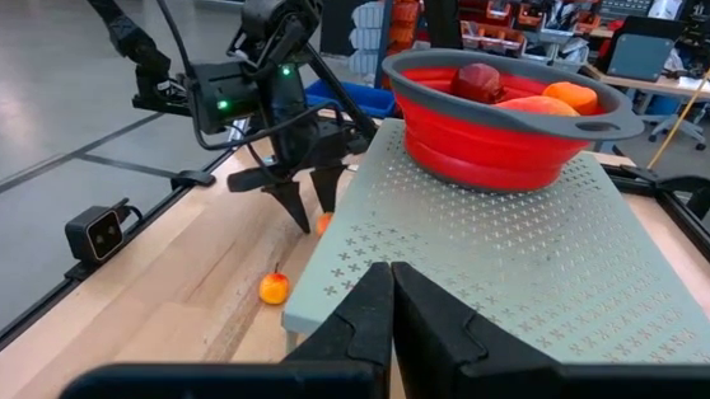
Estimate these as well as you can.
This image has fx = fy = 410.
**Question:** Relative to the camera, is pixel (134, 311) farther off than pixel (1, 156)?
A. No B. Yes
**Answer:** A

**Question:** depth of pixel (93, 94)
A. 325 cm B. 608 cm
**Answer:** A

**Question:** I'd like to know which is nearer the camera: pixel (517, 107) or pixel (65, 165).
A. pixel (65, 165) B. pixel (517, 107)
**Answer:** B

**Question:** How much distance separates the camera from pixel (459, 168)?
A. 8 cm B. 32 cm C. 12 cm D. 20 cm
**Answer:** B

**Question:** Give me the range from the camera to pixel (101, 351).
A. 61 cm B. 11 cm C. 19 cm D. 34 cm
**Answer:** D

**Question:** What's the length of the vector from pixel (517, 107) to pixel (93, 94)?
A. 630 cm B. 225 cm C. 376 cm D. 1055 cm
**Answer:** C

